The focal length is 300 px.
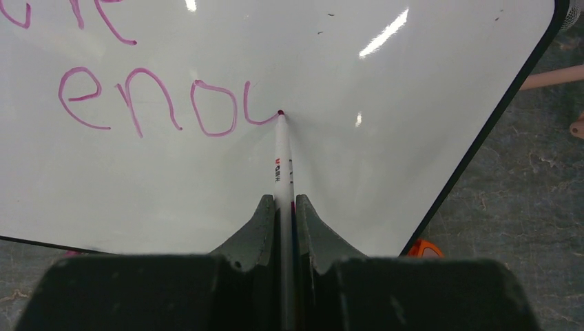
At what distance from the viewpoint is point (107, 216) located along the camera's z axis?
267 mm

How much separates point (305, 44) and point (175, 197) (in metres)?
0.161

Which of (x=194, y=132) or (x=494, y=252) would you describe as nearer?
(x=194, y=132)

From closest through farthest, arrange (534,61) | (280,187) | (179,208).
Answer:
(280,187)
(534,61)
(179,208)

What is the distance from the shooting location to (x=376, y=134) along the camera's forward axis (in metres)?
0.193

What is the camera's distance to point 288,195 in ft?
0.435

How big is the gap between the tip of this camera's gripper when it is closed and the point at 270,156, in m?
0.068

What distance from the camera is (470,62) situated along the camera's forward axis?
16.1cm

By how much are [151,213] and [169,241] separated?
3.7 centimetres

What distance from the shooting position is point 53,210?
0.268 metres

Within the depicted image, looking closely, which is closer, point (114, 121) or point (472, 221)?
point (114, 121)

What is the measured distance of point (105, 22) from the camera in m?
0.164

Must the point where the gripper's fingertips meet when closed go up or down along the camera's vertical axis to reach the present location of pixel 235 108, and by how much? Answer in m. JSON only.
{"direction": "up", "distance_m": 0.054}

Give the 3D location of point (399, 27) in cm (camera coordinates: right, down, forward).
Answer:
(5.6, -7.2, 15.4)

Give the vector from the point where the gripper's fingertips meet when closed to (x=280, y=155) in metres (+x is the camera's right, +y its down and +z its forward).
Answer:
(-0.004, -0.023, 0.005)

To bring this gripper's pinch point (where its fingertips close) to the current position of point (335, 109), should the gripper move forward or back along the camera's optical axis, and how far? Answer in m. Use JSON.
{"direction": "forward", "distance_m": 0.035}

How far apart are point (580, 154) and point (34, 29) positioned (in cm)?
57.3

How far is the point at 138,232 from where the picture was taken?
278mm

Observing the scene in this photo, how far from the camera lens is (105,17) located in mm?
163

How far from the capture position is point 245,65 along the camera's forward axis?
6.81 inches

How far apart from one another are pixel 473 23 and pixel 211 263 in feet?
0.575

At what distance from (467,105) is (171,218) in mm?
242

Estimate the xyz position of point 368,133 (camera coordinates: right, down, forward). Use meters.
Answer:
(0.051, -0.022, 0.193)

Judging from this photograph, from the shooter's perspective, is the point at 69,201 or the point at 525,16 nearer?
the point at 525,16

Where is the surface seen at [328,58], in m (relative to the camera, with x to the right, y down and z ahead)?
(0.021, -0.061, 0.166)

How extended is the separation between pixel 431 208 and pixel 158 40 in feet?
0.721

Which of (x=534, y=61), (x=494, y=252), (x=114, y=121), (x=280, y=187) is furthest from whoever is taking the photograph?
(x=494, y=252)
